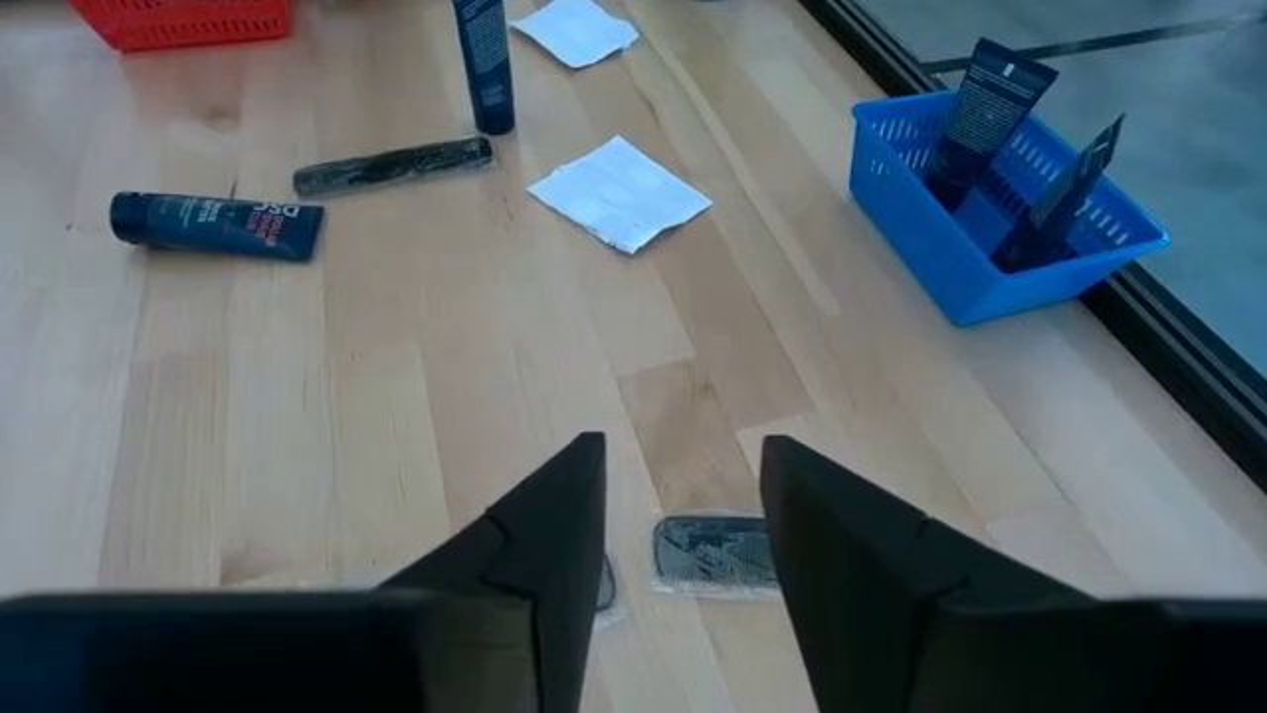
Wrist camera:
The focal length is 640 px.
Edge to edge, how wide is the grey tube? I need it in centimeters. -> 3.0 centimeters
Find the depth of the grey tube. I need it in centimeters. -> 35.9 centimeters
